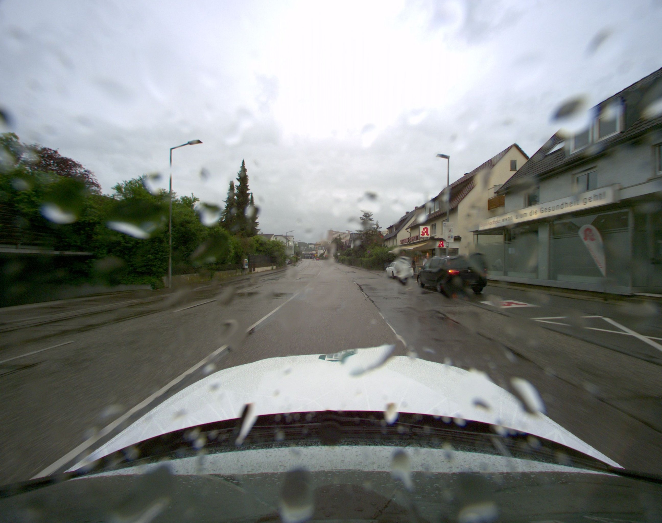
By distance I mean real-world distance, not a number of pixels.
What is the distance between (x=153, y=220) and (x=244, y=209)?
23.1 metres

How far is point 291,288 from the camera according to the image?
46.8ft

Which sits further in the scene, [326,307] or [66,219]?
[66,219]

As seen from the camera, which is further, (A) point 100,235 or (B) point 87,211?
(B) point 87,211

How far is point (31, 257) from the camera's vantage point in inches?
530

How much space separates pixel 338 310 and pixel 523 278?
10.2 metres

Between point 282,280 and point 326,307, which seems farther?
point 282,280

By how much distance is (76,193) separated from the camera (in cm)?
1496

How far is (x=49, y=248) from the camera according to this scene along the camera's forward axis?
44.4ft

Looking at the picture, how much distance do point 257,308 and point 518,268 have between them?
12.7m

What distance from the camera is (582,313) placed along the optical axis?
21.0ft

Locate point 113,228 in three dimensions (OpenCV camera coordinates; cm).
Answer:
(-1197, -166, 1337)

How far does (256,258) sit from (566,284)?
110ft

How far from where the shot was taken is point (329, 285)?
15.6 meters

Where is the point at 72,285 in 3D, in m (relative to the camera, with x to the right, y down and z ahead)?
(-14.43, 1.36, 13.61)

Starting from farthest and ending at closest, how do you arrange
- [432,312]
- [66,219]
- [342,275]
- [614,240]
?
[342,275], [66,219], [614,240], [432,312]

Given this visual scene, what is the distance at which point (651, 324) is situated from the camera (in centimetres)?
516

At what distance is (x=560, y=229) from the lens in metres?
11.3

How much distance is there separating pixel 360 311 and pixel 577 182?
509 inches

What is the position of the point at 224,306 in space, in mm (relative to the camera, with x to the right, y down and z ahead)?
(-3969, 1618, 8808)

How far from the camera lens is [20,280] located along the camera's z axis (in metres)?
13.4

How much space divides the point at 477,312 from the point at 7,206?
20539mm

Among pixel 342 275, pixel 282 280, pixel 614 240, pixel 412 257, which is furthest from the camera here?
pixel 412 257
